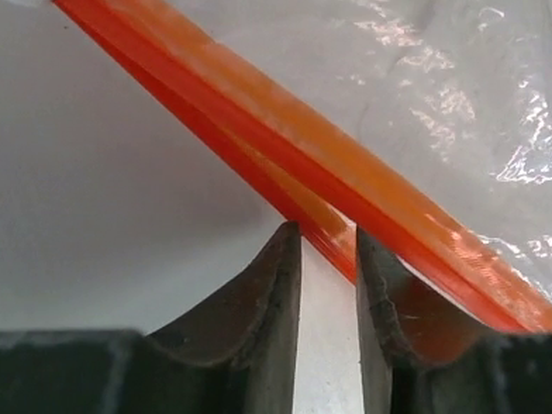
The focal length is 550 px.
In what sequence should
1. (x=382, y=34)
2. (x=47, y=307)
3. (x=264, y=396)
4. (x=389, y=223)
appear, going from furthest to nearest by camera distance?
(x=382, y=34) → (x=47, y=307) → (x=389, y=223) → (x=264, y=396)

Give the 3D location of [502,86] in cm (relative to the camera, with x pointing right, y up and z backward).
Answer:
(8.0, 4.3, -18.5)

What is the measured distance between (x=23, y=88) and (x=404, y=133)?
0.11 m

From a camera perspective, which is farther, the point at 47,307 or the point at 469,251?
the point at 47,307

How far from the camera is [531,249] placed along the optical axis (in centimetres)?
21.0

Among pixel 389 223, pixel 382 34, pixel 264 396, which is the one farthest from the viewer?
pixel 382 34

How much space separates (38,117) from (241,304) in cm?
7.0

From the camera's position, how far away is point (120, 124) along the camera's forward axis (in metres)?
0.14

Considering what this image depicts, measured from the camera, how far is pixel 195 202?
0.484 ft

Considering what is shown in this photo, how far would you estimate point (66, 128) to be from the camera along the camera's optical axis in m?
0.13

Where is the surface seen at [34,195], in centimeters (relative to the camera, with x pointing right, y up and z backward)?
(-5.5, 0.3, -13.1)

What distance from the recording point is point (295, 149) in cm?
10.9

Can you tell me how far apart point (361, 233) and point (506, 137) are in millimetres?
91

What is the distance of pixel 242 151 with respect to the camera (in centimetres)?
12.4

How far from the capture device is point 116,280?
0.14m

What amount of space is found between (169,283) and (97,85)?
0.05m

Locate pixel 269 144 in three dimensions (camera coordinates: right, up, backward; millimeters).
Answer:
(-1, 13, -110)

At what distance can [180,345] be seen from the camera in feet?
0.25

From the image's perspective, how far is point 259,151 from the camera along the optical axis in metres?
0.11

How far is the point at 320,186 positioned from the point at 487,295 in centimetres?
4.3

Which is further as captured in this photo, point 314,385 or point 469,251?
point 314,385

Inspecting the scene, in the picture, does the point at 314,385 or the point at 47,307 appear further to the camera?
the point at 314,385

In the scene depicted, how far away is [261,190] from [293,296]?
1.06 inches
